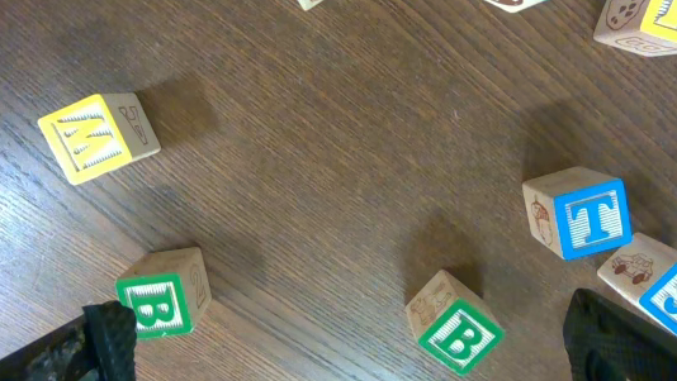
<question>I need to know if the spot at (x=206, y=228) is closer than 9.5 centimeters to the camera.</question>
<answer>no</answer>
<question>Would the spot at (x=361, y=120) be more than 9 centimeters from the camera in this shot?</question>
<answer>yes</answer>
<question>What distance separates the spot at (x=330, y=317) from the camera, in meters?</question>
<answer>Around 0.221 meters.</answer>
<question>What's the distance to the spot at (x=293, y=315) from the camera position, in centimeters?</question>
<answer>22.1 centimeters, roughly.</answer>
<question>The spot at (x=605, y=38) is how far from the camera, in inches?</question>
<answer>Roughly 7.1 inches from the viewpoint.</answer>
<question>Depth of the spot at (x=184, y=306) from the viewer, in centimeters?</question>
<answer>Approximately 18.6 centimeters.</answer>
